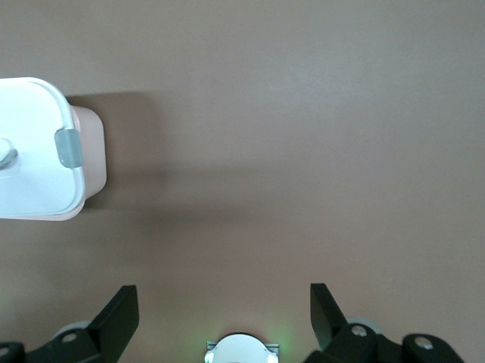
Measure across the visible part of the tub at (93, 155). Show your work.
Real size ~ 25.0 cm
Edges: (53, 85), (53, 220)
Size in pixels = 220 - 85 = 135 px
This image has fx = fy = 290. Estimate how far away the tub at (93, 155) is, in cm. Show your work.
Depth = focal length * real size / size in pixels = 290 * 25.0 / 135 = 53.7 cm
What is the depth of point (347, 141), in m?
0.624
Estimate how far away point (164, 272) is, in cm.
72.4
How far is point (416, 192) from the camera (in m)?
0.637
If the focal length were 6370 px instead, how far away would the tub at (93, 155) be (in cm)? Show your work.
Depth = focal length * real size / size in pixels = 6370 * 25.0 / 135 = 1179.6 cm
